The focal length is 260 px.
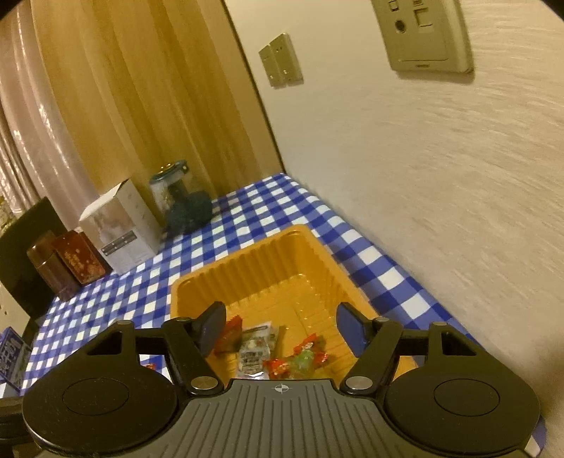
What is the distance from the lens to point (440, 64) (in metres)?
0.125

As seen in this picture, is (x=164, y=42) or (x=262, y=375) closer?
(x=262, y=375)

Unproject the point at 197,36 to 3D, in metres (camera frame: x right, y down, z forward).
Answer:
(-0.208, -0.521, 0.483)

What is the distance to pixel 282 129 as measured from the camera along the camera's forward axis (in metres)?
0.584

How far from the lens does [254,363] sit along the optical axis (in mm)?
265

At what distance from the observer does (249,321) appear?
1.143 ft

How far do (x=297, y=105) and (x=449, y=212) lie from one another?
0.337 meters

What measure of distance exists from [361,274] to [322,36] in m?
0.317

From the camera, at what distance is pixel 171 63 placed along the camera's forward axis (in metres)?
0.501

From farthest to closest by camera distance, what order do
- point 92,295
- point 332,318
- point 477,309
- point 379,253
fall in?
point 92,295 > point 379,253 > point 332,318 > point 477,309

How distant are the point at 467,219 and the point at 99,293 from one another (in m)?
0.739

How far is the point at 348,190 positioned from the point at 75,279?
2.472 ft

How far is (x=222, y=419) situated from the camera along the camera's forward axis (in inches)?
1.77

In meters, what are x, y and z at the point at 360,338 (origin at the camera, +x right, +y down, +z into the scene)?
(0.031, 0.037, 0.095)

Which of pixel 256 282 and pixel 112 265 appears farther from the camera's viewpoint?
pixel 112 265

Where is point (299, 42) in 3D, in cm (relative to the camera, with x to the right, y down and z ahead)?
(2.6, -28.6, 29.3)

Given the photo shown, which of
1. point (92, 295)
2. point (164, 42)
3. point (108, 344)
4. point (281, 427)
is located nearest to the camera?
point (281, 427)

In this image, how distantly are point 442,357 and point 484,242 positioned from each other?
0.545 feet

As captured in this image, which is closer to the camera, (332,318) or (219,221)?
(332,318)

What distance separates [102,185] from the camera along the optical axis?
0.588 metres

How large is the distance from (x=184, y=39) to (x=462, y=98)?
0.650m

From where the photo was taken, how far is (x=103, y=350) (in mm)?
66

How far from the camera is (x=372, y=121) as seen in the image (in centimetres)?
25.4
